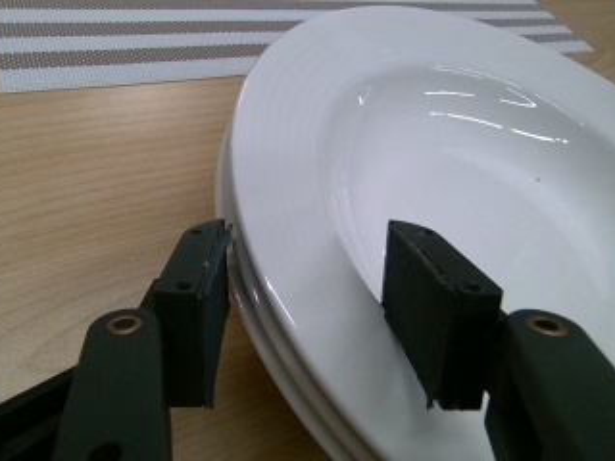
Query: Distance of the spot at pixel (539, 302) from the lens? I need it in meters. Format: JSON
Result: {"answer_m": 0.170}
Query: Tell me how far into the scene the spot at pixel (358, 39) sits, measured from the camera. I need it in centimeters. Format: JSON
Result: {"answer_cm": 16.7}
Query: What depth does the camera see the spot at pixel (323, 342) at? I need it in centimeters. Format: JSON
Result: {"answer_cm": 8.4}
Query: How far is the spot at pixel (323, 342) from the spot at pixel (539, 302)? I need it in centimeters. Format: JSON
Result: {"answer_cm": 12.2}
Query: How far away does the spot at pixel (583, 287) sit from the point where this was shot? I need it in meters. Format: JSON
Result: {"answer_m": 0.182}
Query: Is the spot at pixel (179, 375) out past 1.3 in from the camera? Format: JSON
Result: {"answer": true}
